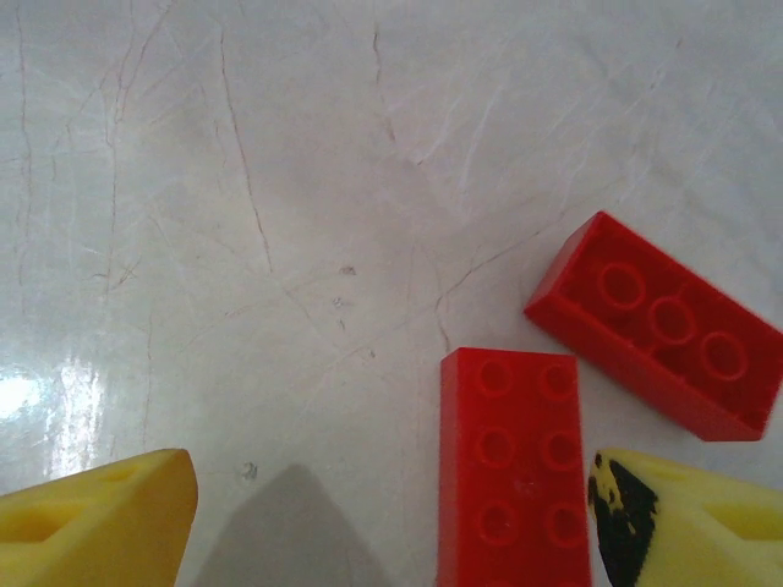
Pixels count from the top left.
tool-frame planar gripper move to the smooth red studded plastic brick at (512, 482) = right: 0.03 m, then down: 0.01 m
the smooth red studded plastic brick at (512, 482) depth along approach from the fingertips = 0.01 m
